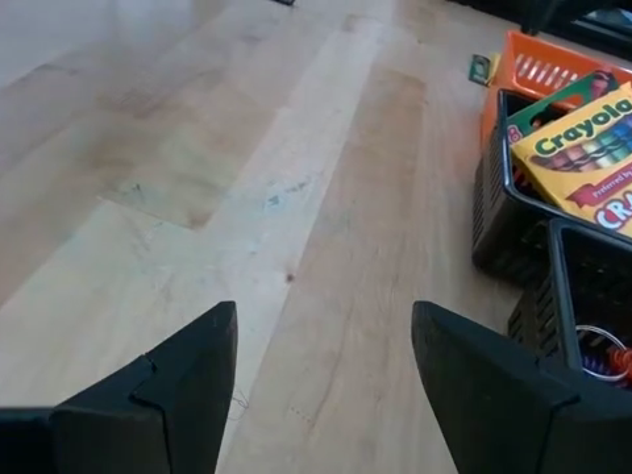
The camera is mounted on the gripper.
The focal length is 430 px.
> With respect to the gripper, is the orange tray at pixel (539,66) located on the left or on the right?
right
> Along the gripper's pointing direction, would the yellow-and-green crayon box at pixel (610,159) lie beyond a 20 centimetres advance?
no
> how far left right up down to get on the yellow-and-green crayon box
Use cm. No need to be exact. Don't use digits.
fifteen centimetres to the right, two centimetres up
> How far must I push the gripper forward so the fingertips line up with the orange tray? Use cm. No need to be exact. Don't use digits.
twenty-five centimetres
